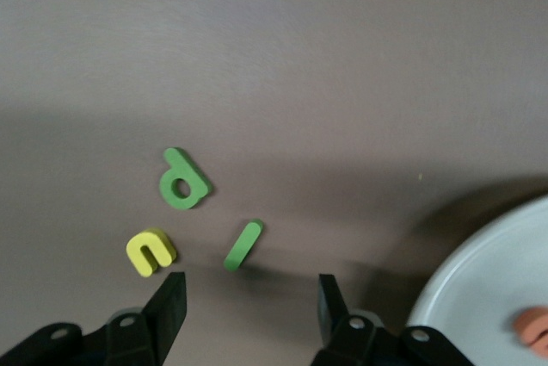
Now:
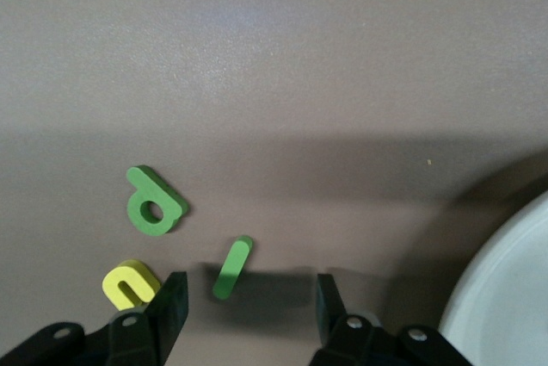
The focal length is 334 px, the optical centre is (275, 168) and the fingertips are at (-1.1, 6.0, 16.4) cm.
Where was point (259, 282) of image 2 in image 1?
[264, 261]
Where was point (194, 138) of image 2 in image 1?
[226, 130]
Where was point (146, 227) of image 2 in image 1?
[174, 201]
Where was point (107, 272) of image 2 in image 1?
[131, 236]
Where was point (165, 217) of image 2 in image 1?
[192, 194]
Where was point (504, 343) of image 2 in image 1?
[464, 334]
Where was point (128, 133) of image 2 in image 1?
[169, 118]
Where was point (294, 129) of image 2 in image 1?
[313, 135]
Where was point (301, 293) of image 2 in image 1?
[299, 274]
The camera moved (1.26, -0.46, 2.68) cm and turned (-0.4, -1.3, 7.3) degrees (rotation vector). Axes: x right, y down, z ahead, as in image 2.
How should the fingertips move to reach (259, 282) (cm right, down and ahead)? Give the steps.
Match in image 1: (264, 261)
Lens distortion: small
Without the rotation = (264, 261) rotated by (0.4, 1.3, -7.3) degrees = (283, 259)
Parallax in x = 283 - 259 = 24 px
Pixels from centre = 283 - 275 = 8 px
Depth = (focal length × move right - pixels from centre × move ahead) / parallax = (334 × 1.26 - 8 × 2.68) / 24 = (420.84 - 21.44) / 24 = 399.4 / 24 = 16.6 cm
Right of the camera = (x - centre x) × depth / focal length = (259 - 275) × 16.6 / 334 = -0.8 cm
Down from the camera = (y - centre y) × depth / focal length = (282 - 168) × 16.6 / 334 = 5.7 cm
From the fingertips = (right, down, depth) - fingertips = (-0.8, 5.7, 16.6) - (-1.1, 6.0, 16.4) = (0.3, -0.3, 0.2) cm
Would closing now pinch that exact spot? yes
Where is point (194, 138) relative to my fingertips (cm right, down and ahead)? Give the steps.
Match in image 1: (226, 130)
Lens distortion: small
Without the rotation = (226, 130) rotated by (0.4, 1.3, -7.3) degrees = (229, 134)
Parallax in x = 229 - 194 = 35 px
Pixels from centre = 229 - 275 = -46 px
Depth = (focal length × move right - pixels from centre × move ahead) / parallax = (334 × 1.26 - (-46) × 2.68) / 35 = (420.84 - (-123.28)) / 35 = 544.12 / 35 = 15.5 cm
Right of the camera = (x - centre x) × depth / focal length = (194 - 275) × 15.5 / 334 = -3.8 cm
Down from the camera = (y - centre y) × depth / focal length = (138 - 168) × 15.5 / 334 = -1.4 cm
From the fingertips = (right, down, depth) - fingertips = (-3.8, -1.4, 15.5) - (-1.1, 6.0, 16.4) = (-2.7, -7.4, -0.9) cm
Would closing now pinch that exact spot? no
